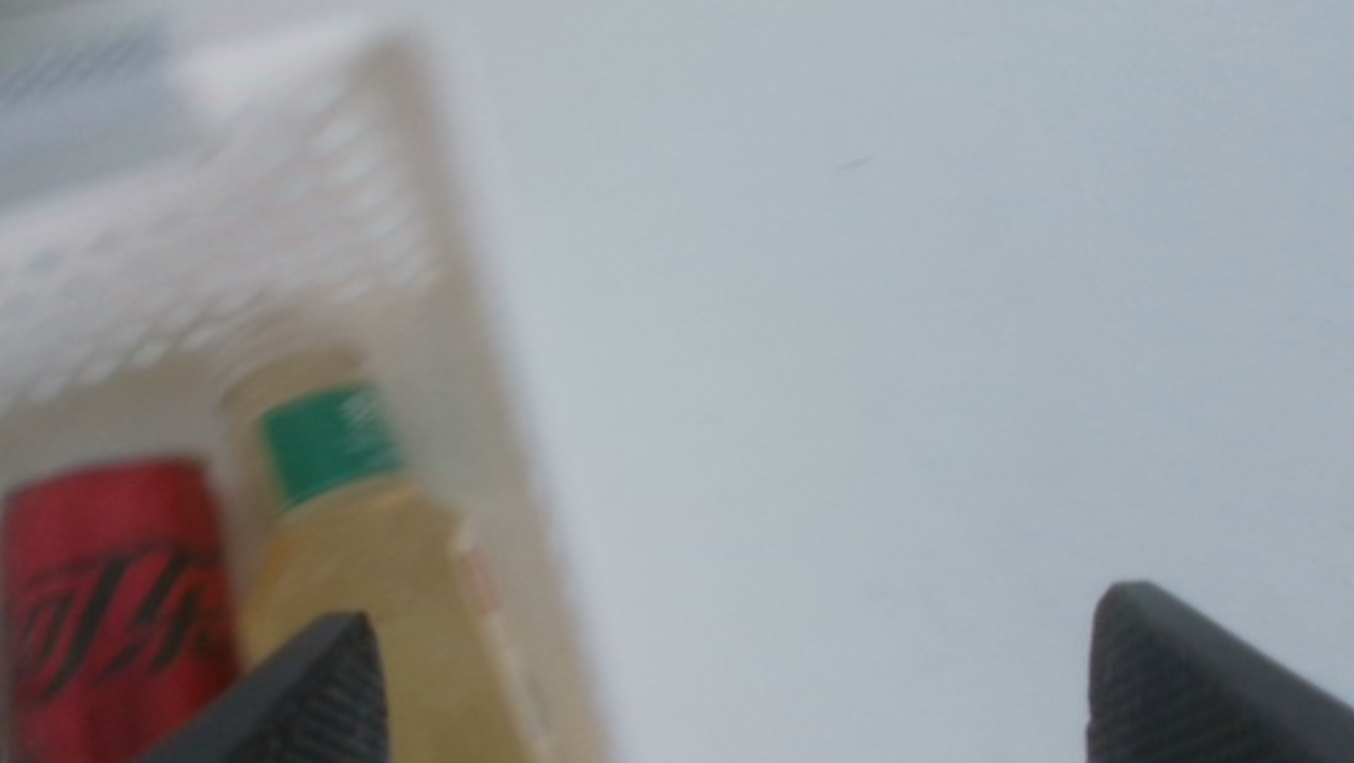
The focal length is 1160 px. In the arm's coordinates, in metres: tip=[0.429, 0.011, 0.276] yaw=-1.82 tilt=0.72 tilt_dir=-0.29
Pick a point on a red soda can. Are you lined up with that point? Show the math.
Red soda can: at (106, 610)
Spot straight below the gripper: (712, 756)
Error right in the picture ~ -0.145 m
Error up in the picture ~ 0.036 m
Picture right, in the arm's axes = (cos(yaw), sin(yaw)) = (cos(-1.82), sin(-1.82)) = (-0.247, -0.969)
Picture up, in the arm's axes = (-sin(yaw), cos(yaw)) = (0.969, -0.247)
Move = error right * picture right + error up * picture up = -0.145 * (-0.247, -0.969) + 0.036 * (0.969, -0.247) = (0.071, 0.132) m
Target = tip + move = (0.429, 0.011) + (0.071, 0.132) = (0.500, 0.143) m
Length of the move = sqrt(0.071**2 + 0.132**2) = 0.150 m
Lined up (within 0.02 m)? 0.150 >= 0.02, so no
